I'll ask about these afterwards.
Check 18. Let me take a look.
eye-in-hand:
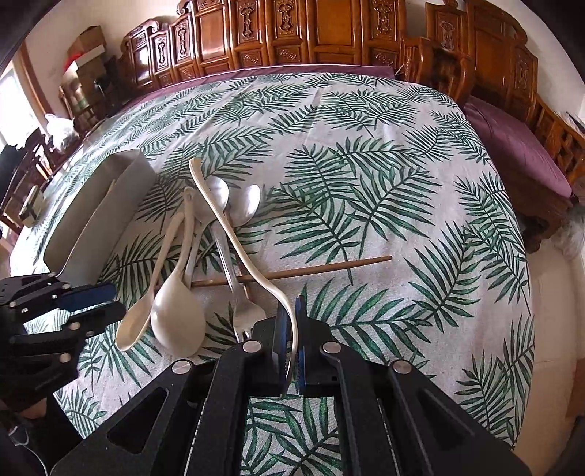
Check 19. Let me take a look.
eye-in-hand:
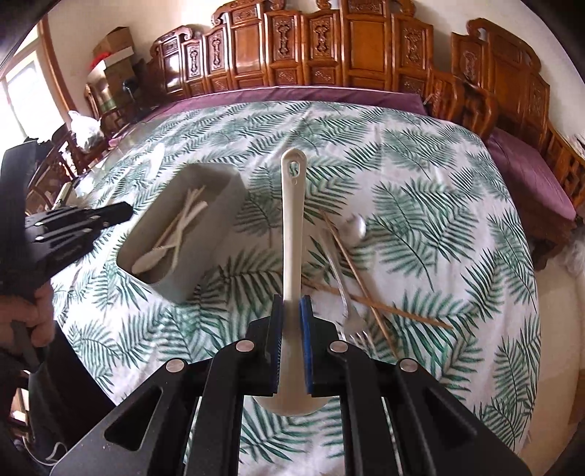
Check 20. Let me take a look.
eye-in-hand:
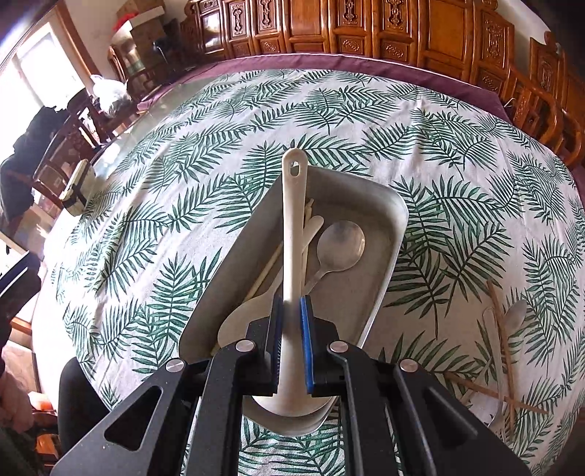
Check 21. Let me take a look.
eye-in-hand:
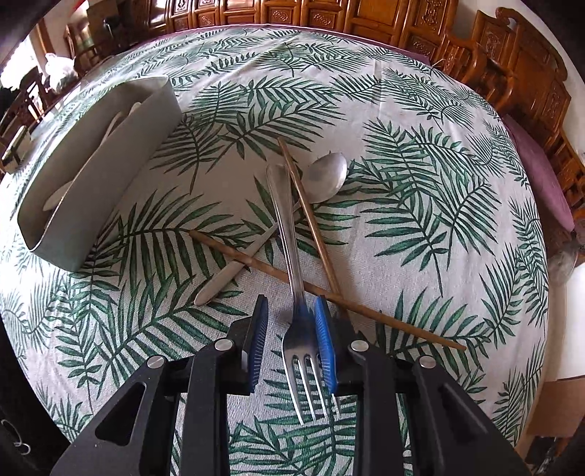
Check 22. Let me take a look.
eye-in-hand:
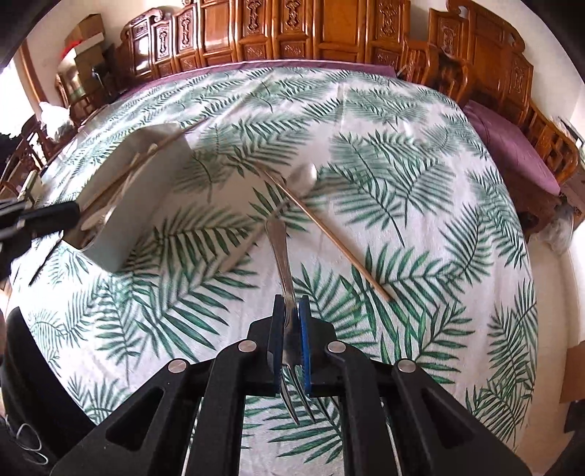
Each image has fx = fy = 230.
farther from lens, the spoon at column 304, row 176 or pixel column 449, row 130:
pixel column 449, row 130
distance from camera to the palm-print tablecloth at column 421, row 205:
220 millimetres
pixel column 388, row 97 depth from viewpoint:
365 millimetres
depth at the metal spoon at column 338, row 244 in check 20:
206 millimetres
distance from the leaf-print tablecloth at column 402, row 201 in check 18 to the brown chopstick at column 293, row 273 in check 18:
133 millimetres
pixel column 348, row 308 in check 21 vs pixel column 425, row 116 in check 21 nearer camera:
pixel column 348, row 308 in check 21
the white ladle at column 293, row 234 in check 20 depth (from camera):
126 millimetres
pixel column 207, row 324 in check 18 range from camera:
167 millimetres
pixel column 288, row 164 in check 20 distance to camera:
127 millimetres
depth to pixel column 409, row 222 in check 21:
158 millimetres
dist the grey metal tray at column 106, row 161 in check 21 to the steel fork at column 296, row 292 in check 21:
181 millimetres
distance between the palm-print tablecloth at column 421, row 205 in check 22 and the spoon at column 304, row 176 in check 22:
135 millimetres
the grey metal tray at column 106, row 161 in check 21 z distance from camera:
127 millimetres
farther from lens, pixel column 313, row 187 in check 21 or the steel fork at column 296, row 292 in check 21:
pixel column 313, row 187 in check 21
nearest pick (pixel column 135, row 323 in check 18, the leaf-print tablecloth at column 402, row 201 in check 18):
pixel column 135, row 323 in check 18
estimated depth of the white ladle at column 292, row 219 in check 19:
132 millimetres
